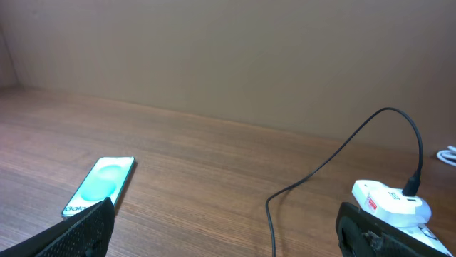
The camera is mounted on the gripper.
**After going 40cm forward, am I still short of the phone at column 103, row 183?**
No.

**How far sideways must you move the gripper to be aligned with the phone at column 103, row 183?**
Left 20.1cm.

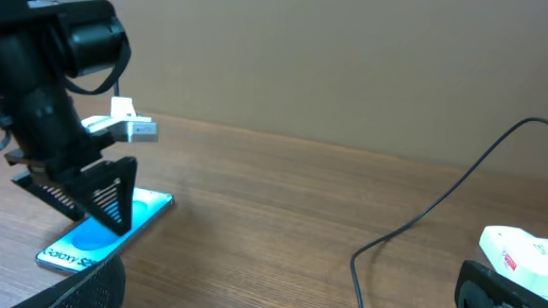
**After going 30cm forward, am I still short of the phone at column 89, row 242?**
No.

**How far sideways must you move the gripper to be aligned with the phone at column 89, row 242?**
Left 21.0cm.

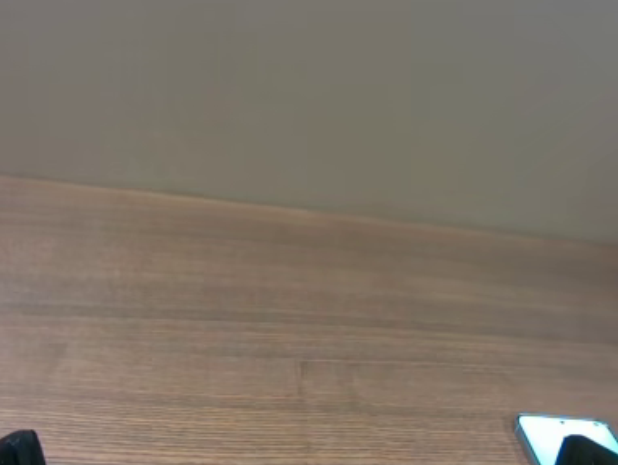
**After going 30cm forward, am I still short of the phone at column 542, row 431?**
No.

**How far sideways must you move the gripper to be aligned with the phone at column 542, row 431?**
Right 16.0cm.

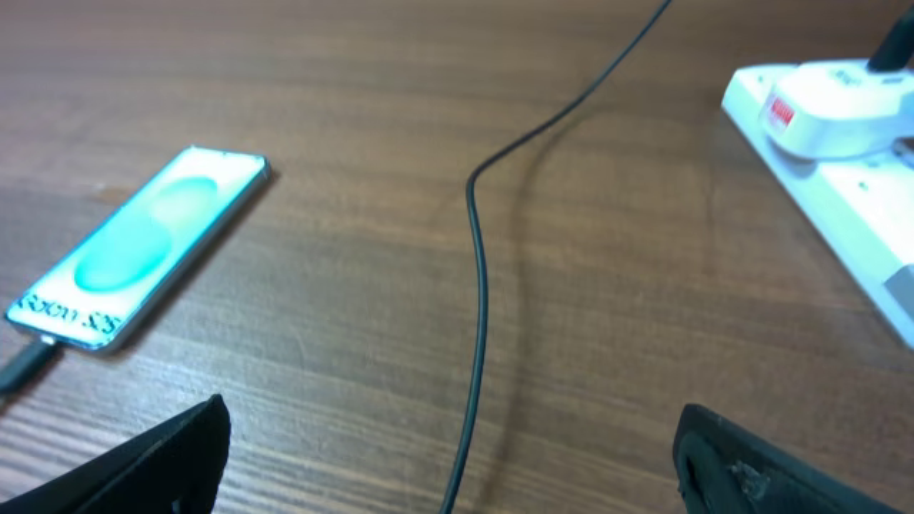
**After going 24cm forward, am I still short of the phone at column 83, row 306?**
No.

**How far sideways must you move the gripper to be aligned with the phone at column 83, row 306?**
Left 18.1cm.

